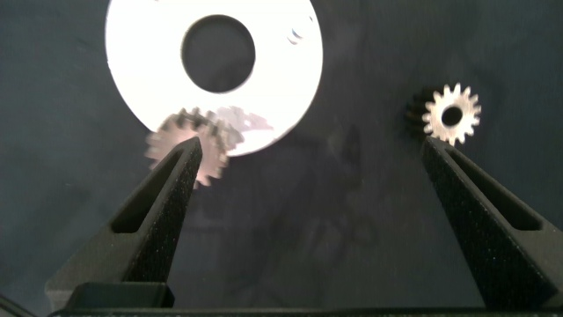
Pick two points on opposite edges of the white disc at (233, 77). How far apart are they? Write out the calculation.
Actual size ≈ 13.6 cm
Endpoints: (113, 77), (319, 77)
Size in pixels = 319 - 113 = 206 px
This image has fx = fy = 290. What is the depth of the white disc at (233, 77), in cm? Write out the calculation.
Distance = focal length × actual size / size in pixels = 290 × 13.6 / 206 = 19.1 cm
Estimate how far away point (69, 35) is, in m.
0.183
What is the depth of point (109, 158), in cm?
20.4
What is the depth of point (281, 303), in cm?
24.8
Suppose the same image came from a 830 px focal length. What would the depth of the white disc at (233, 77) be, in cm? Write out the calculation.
Distance = focal length × actual size / size in pixels = 830 × 13.6 / 206 = 54.8 cm
